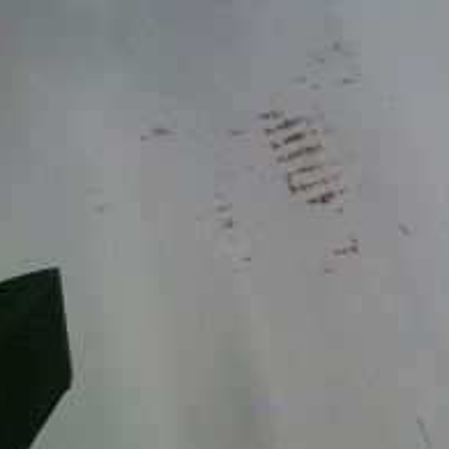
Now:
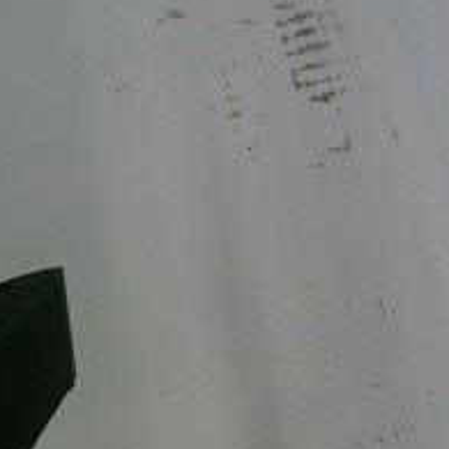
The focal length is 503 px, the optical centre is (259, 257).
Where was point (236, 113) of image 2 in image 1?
[229, 223]
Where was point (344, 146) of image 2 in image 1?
[351, 247]
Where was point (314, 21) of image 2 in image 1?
[303, 127]
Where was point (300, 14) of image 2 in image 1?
[288, 122]
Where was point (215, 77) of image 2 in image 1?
[204, 188]
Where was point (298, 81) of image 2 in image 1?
[293, 185]
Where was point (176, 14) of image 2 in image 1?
[160, 132]
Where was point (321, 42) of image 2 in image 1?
[312, 146]
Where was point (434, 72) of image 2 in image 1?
[433, 165]
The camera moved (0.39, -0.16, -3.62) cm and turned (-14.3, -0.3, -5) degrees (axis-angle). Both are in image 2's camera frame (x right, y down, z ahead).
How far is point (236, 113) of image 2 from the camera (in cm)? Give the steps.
Same point in image 1: (229, 223)
Lens distortion: small
Without the rotation = (229, 223) rotated by (14.3, 0.3, 5) degrees = (239, 90)
Shift in y = 90 − 113 = -23 px
Pixels from centre = 90 − 257 = -167 px
Depth = (focal length × move down − pixels from centre × move ahead) ÷ shift = (503 × (-0.16) − (-167) × (-3.62)) ÷ (-23) = (-80.48 − 604.54) ÷ (-23) = -685.02 ÷ (-23) = 29.8 cm
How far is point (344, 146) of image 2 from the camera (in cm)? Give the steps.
Same point in image 1: (351, 247)
Lens distortion: small
Without the rotation = (351, 247) rotated by (14.3, 0.3, 5) degrees = (363, 127)
Shift in x = 363 − 344 = 19 px
Pixels from centre = 363 − 259 = 104 px
Depth = (focal length × move right − pixels from centre × move ahead) ÷ shift = (503 × 0.39 − 104 × (-3.62)) ÷ 19 = (196.17 − (-376.48)) ÷ 19 = 572.65 ÷ 19 = 30.1 cm
